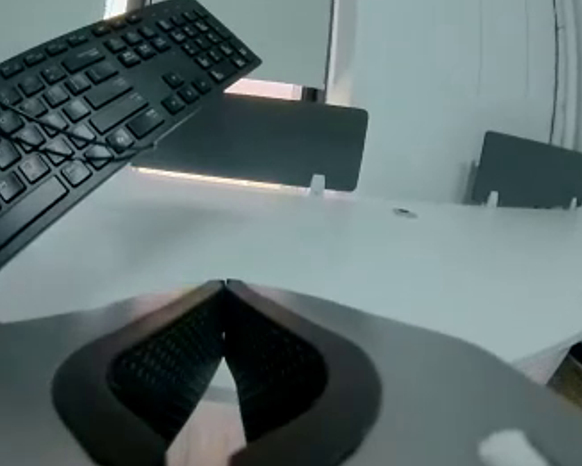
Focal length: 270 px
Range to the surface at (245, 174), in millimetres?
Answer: 693
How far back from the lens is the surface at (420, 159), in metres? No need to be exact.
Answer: 0.85
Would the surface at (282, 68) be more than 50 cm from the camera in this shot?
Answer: yep
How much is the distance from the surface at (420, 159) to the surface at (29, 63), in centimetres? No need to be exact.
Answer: 98
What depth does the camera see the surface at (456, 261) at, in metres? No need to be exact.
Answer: 0.48
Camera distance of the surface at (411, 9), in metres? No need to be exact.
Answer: 0.64
